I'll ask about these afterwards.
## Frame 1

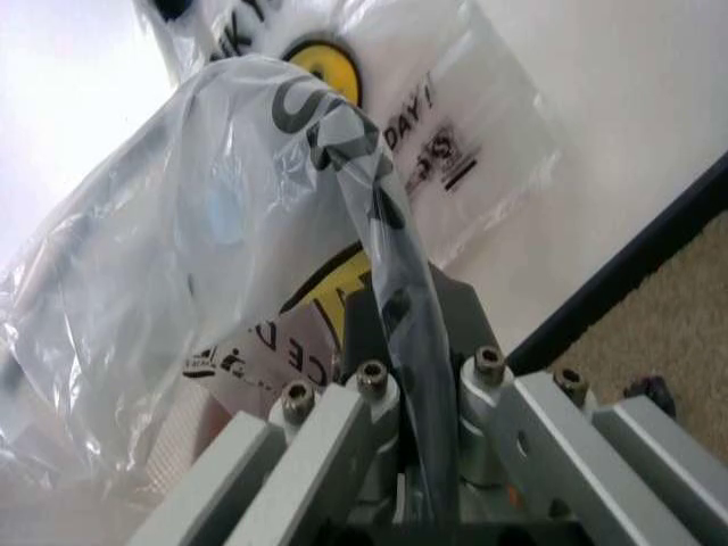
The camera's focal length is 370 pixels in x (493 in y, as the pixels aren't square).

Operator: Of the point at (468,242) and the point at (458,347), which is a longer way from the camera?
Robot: the point at (468,242)
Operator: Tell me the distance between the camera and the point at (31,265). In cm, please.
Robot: 16.1 cm
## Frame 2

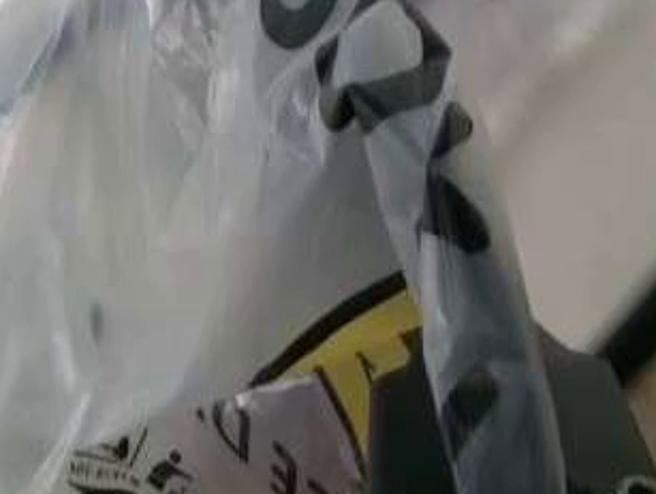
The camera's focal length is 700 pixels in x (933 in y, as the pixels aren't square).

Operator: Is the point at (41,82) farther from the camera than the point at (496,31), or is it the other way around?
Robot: the point at (496,31)
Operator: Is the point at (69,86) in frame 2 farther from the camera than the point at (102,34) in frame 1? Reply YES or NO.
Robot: NO
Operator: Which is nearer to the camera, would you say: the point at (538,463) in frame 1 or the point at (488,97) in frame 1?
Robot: the point at (538,463) in frame 1
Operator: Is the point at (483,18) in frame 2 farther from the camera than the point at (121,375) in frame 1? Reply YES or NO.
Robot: YES
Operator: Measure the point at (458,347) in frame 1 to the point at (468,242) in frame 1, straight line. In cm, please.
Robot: 30.9 cm
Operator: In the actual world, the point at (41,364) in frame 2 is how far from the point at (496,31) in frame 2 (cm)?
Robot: 28.7 cm
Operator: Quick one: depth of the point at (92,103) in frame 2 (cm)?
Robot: 14.7 cm
